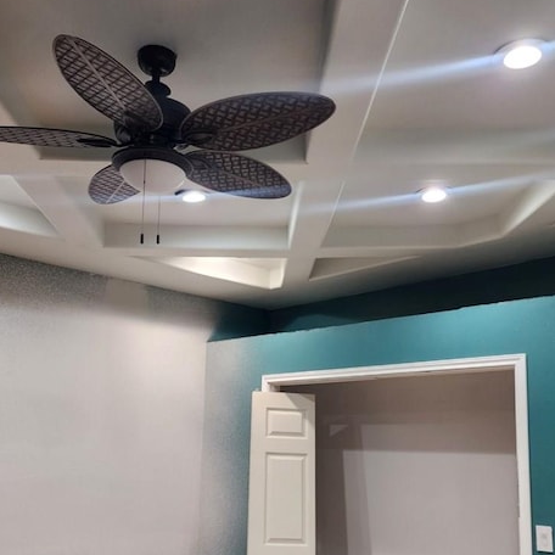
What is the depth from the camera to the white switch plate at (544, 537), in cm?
284.4
